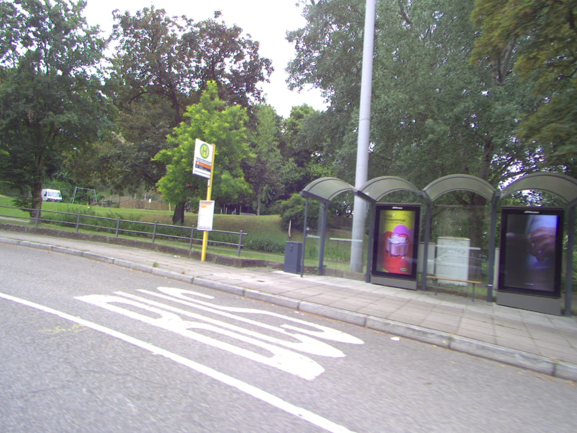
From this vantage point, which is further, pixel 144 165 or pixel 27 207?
pixel 144 165

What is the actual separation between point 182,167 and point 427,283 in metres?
10.1

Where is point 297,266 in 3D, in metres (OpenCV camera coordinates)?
(0.27, 1.43, 10.62)

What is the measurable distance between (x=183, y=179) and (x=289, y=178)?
36231 millimetres

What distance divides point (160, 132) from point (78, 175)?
9.06 m

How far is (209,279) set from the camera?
295 inches

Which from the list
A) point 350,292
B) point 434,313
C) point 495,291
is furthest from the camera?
point 495,291

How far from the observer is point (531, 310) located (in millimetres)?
8321

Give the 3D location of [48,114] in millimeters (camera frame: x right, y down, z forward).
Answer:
(-10358, -4250, 15040)

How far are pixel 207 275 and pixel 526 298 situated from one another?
7.35 meters

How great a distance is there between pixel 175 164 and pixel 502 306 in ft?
39.6

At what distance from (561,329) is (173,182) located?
1404 cm

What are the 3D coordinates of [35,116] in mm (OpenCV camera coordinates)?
(-10686, -4062, 14682)

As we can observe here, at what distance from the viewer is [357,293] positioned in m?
8.07

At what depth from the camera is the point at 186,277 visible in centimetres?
759

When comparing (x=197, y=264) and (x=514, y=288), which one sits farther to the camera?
(x=197, y=264)

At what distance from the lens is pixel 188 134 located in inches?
661

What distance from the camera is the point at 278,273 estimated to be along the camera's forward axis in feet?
33.6

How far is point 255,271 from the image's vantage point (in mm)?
9955

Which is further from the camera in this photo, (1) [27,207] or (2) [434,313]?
(1) [27,207]

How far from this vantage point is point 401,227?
9.83 metres

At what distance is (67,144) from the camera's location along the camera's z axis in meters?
18.0

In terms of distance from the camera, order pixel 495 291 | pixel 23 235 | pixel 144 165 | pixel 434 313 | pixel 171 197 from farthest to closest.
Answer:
pixel 144 165, pixel 171 197, pixel 23 235, pixel 495 291, pixel 434 313
